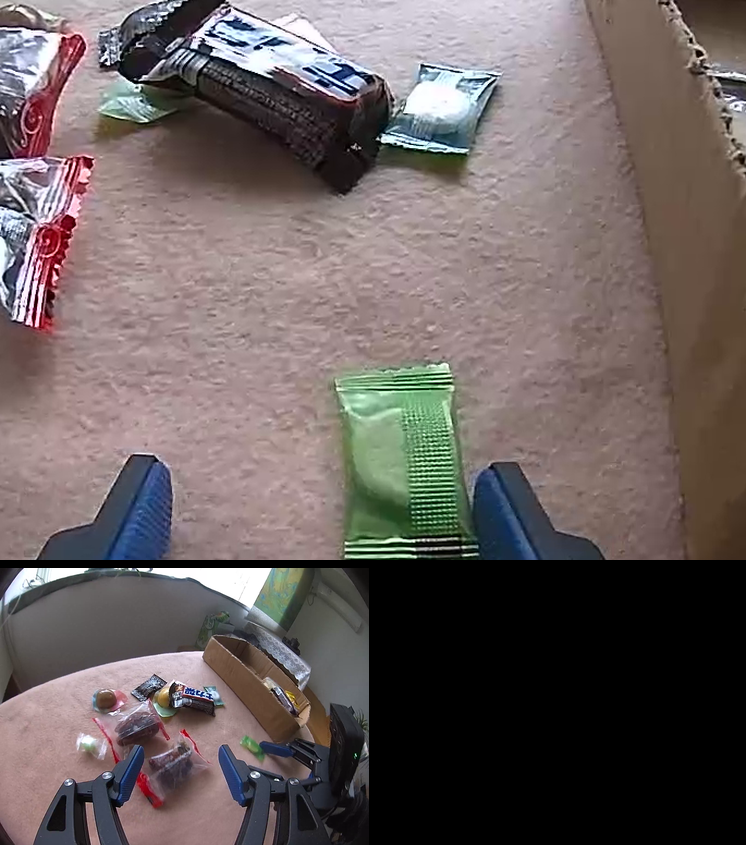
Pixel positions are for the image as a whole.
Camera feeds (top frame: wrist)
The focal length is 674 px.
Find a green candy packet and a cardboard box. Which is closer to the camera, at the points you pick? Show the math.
Green candy packet: pixel (406, 472), depth ≈ 12.5 cm
Cardboard box: pixel (735, 311), depth ≈ 9.1 cm
Comparison: 9.1 < 12.5
Closer: cardboard box
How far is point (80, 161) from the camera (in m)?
0.175
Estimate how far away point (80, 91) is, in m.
0.220
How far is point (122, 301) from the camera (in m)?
0.161
